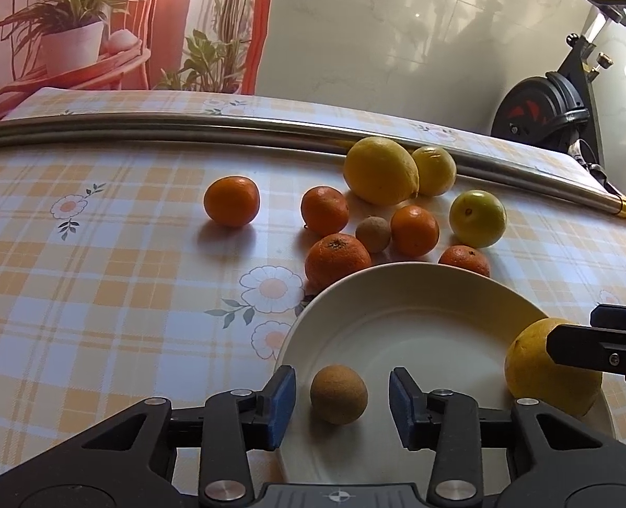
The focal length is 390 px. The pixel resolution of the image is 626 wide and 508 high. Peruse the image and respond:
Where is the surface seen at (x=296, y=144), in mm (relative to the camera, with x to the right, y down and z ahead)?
(-16, -103, 358)

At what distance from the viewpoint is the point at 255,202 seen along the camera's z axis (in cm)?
26.1

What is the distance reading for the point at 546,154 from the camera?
0.564 metres

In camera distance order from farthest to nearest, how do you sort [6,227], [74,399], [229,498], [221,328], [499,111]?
[499,111] > [6,227] > [221,328] > [74,399] > [229,498]

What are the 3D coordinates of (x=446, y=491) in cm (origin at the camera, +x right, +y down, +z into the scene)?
(2.3, 4.1, 5.6)

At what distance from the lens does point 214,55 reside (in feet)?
3.067

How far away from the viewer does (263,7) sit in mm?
1008

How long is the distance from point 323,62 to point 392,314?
1.306m

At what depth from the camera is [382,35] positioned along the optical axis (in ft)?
4.109

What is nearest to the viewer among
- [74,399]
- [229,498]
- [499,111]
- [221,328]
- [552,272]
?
[229,498]

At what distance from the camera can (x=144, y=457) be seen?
66mm

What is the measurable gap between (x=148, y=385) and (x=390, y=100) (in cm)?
147.8

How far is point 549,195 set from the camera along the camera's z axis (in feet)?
1.355

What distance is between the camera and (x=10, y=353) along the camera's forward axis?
164 millimetres

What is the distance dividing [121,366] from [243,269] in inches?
3.84

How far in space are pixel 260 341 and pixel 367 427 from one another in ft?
0.238

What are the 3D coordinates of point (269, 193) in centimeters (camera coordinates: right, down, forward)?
(-3.5, -4.9, 31.0)

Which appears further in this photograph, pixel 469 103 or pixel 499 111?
pixel 469 103

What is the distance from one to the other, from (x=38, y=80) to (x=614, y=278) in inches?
34.48

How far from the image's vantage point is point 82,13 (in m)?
0.507

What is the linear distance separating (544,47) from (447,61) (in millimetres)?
462

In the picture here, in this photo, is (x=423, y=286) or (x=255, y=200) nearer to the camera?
(x=423, y=286)

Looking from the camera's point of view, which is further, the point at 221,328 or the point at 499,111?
the point at 499,111
